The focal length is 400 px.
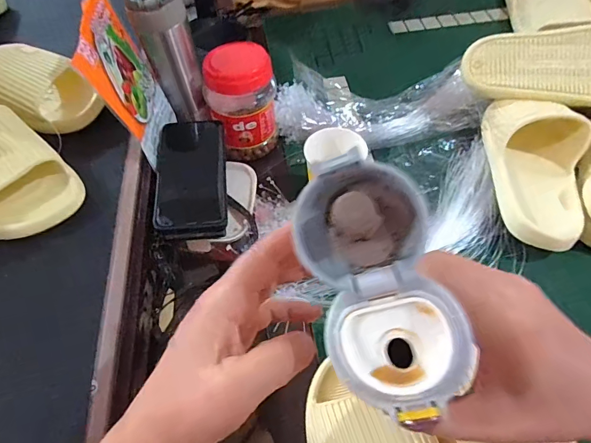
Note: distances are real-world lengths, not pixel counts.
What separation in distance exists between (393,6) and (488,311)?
2.605 ft

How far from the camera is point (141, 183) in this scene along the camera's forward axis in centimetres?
42.4

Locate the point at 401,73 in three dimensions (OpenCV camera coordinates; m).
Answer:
(0.182, -0.256, 0.707)

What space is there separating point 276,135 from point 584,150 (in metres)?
0.376

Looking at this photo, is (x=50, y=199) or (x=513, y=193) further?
(x=513, y=193)

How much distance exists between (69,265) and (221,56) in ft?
0.997

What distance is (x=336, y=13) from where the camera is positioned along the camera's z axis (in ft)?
2.503

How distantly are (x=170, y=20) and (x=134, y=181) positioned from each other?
0.205 metres

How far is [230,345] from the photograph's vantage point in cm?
19.9

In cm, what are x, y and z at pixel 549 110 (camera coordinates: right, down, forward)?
(30.8, -13.6, 51.5)

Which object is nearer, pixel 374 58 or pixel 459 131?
pixel 459 131

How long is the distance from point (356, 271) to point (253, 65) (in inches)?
14.73

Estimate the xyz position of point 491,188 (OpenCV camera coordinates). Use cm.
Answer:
(23.5, -4.0, 50.2)

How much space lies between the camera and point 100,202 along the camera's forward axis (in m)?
0.386

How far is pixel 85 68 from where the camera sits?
34.1 cm

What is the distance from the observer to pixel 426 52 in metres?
0.716

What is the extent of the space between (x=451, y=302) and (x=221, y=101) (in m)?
0.419

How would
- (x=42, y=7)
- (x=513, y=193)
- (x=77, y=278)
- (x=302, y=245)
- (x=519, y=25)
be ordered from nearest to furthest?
(x=302, y=245), (x=77, y=278), (x=513, y=193), (x=42, y=7), (x=519, y=25)

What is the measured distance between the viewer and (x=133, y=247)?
37.5 cm

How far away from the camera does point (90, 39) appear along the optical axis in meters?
0.372

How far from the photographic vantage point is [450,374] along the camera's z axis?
0.555ft

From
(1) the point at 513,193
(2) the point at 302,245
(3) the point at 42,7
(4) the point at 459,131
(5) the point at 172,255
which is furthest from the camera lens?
(3) the point at 42,7

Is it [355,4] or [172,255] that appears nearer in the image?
[172,255]
